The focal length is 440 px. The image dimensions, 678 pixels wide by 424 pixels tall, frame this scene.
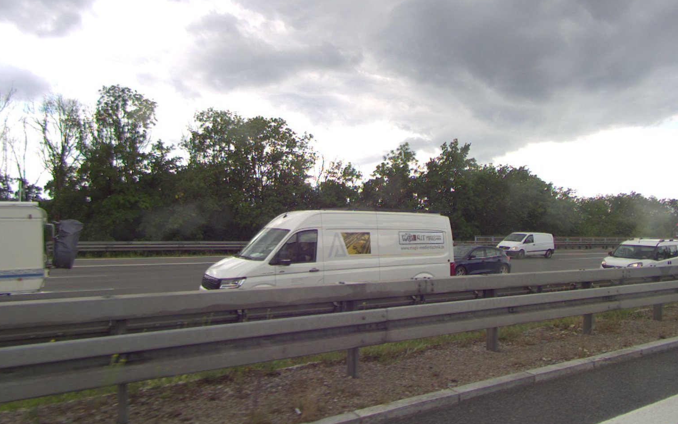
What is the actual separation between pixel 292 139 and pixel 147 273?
158ft

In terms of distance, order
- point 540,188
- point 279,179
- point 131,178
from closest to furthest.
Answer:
point 131,178 < point 540,188 < point 279,179

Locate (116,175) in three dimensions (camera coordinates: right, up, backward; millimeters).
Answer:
(-22623, 3551, -43947)

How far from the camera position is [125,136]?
182 ft

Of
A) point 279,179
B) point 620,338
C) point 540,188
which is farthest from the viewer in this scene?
point 279,179

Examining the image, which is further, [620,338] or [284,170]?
[284,170]

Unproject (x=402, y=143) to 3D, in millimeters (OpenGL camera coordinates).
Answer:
(8055, 8379, -56556)

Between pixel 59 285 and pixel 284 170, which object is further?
pixel 284 170

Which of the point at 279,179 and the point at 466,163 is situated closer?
the point at 466,163

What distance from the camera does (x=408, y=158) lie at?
194ft

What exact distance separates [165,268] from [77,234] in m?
7.82

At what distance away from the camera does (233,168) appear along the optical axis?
2186 inches

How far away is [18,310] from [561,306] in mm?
11478

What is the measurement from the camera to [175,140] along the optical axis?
56.6m

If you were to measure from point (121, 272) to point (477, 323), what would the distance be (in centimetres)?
1635

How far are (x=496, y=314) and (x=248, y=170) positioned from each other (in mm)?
52649

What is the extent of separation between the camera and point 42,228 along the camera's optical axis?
1056cm

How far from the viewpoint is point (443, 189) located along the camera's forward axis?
5219 centimetres

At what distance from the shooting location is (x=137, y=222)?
4889 cm

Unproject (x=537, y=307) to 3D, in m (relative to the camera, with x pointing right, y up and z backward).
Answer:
(2.34, -1.09, -5.23)

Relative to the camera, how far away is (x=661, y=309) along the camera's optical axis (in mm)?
7736

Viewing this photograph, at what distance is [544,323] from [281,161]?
51.2 meters

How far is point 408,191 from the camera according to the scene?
64096 mm
